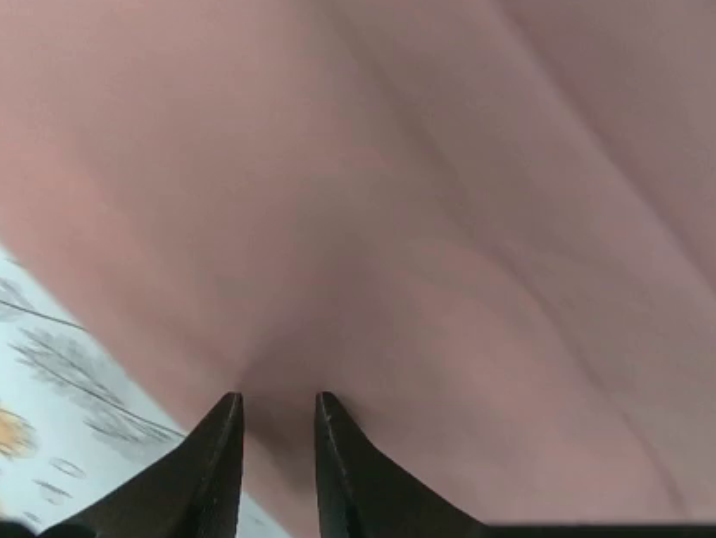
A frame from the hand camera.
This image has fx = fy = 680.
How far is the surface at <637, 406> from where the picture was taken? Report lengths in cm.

13.9

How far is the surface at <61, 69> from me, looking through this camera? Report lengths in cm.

13.2

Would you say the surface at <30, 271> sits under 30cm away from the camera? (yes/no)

yes

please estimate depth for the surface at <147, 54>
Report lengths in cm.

12.8

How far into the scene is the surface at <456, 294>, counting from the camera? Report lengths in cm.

13.7

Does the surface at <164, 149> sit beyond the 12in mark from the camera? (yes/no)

no

